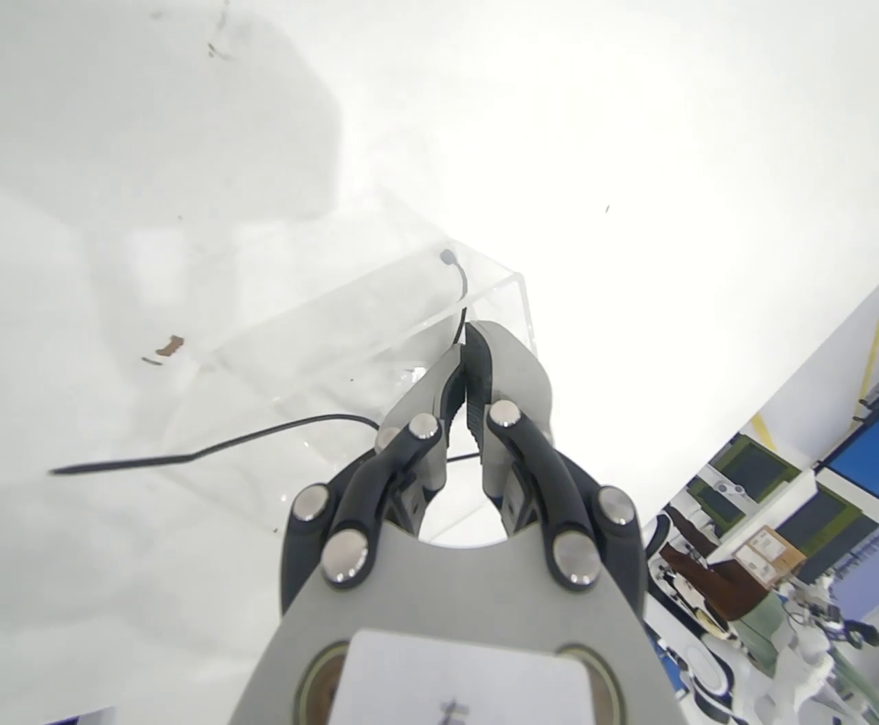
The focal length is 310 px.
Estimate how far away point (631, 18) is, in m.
0.10
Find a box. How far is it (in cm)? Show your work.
Location: (770, 557)
Opposite edges: (752, 574), (786, 540)
Apparent size = √((786 − 752)² + (574 − 540)²) = 48 px
Actual size ≈ 22.3 cm
Distance from the camera = focal length × actual size ÷ apparent size = 310 × 22.3 ÷ 48 = 144.0 cm
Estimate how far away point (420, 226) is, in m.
0.11
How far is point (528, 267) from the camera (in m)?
0.13
